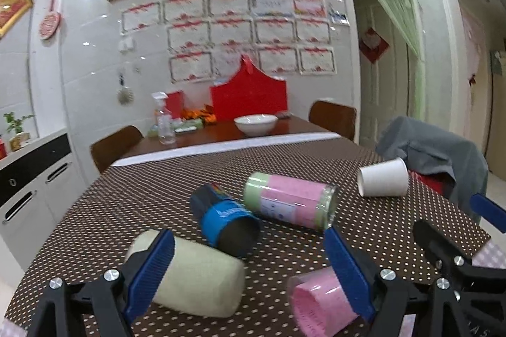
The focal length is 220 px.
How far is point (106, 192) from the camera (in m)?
0.469
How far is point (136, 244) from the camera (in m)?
0.187
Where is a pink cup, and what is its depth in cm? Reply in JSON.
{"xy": [319, 304], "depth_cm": 13.6}
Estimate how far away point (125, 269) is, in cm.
7.5
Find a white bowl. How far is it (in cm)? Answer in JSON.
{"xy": [255, 124], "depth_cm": 79.3}
